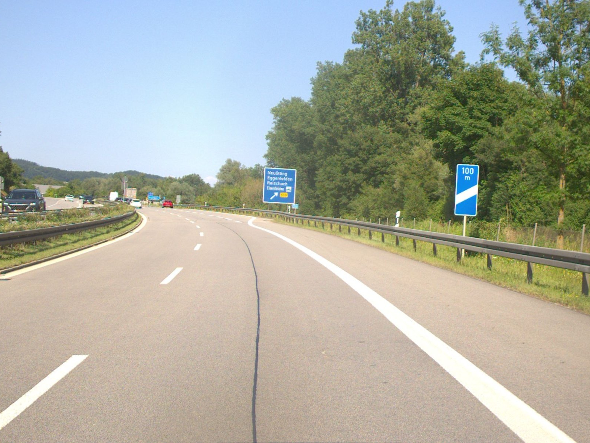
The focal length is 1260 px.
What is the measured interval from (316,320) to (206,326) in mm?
1609

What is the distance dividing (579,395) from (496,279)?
1522 centimetres

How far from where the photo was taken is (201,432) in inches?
327

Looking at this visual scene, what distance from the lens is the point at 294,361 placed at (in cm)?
1206

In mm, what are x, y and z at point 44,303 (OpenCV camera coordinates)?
(-3787, 1223, 19087)

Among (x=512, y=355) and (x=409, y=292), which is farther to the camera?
(x=409, y=292)

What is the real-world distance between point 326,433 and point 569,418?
1.78 meters

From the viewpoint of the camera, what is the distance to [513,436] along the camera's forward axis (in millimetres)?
8172

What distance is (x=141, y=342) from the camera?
45.0 ft

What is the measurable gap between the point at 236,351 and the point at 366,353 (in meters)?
1.32

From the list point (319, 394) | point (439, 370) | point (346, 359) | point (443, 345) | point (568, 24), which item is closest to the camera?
point (319, 394)

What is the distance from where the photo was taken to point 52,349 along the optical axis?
42.9 ft

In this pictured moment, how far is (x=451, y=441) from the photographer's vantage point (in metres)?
8.14

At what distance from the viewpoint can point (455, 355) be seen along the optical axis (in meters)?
12.5

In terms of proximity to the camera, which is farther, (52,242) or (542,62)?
(542,62)

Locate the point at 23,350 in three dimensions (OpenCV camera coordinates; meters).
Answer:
(-2.80, 1.31, 13.01)

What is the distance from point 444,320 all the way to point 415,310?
1334 mm

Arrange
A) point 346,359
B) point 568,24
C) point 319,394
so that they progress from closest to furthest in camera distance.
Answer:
point 319,394 → point 346,359 → point 568,24

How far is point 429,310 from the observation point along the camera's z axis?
58.3 ft

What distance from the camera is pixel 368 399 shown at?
979cm

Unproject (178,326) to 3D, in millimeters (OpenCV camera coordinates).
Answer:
(-1416, 1271, 15346)

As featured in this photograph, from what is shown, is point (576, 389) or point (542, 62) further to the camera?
point (542, 62)

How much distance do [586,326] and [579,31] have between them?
32.1 m
